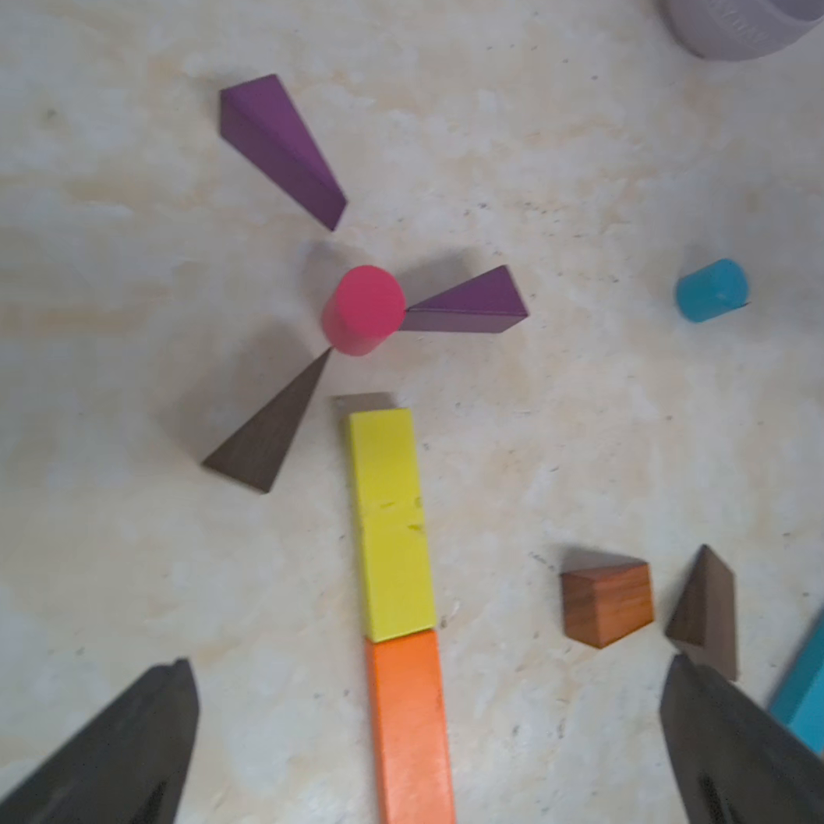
Tapping the yellow bar near (383, 442) on its left side as the camera sees it: will that move the yellow bar near (383, 442) away from the blue cylinder near (716, 289)?
a. no
b. yes
a.
Treating the picture as a map oriented with south at the top, which is further south: the blue cylinder near (716, 289) or the yellow bar near (383, 442)?
a. the blue cylinder
b. the yellow bar
a.
Which vertical edge of the frame is not the closest one to the blue cylinder near (716, 289), right or left?
a. left
b. right
a.
